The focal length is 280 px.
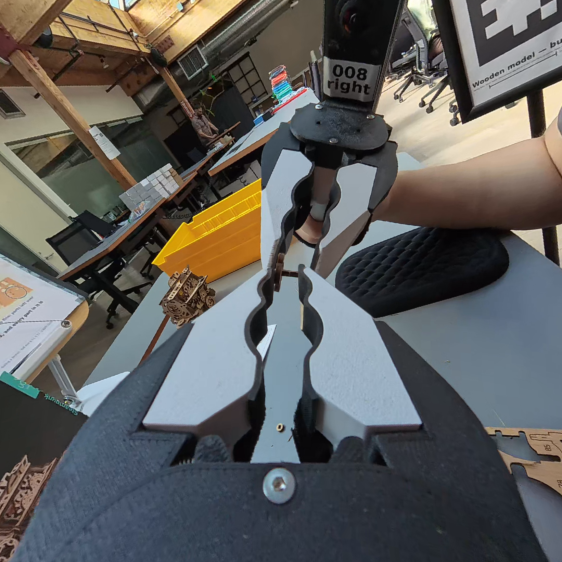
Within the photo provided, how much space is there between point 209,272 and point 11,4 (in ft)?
16.52

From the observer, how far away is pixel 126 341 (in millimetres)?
619

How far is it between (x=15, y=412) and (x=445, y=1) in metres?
0.88

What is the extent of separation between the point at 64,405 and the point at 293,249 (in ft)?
1.34

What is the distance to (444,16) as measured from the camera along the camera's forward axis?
0.54m

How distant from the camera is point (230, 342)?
0.09 m

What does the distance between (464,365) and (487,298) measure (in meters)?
0.08

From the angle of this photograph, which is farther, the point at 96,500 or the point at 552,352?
the point at 552,352

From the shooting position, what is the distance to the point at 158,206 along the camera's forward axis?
2.81 meters

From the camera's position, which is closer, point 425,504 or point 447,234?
point 425,504

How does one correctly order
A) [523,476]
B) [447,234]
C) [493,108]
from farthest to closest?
[493,108]
[447,234]
[523,476]

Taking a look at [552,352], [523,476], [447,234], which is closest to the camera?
[523,476]

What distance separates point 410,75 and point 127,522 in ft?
17.27

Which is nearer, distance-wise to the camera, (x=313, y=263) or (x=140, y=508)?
(x=140, y=508)

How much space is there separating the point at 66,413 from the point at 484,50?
0.90 metres

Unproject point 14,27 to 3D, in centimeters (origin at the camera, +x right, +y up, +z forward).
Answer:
(-312.0, 295.4, 345.2)

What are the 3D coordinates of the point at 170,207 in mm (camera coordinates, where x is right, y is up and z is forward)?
(-1290, 856, 3295)

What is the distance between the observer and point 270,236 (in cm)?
16.5

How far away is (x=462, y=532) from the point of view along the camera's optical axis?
1.65 inches

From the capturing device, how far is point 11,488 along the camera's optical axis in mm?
241

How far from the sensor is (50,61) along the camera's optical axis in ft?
15.89

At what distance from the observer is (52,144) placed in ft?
17.12

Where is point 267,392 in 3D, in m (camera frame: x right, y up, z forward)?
(-0.015, -0.126, 0.307)
